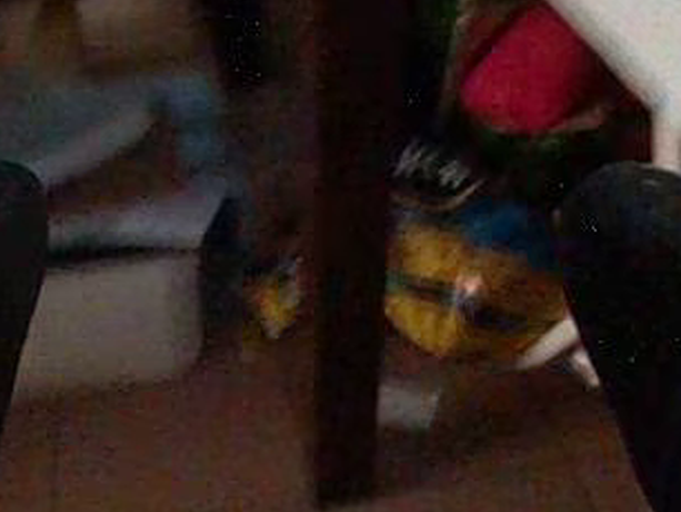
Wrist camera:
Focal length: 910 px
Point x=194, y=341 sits 1.008 metres from the camera.
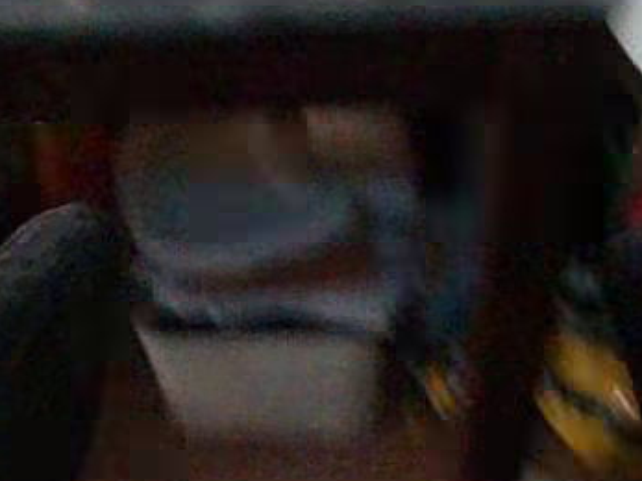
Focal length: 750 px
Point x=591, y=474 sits 0.848 metres from the camera.
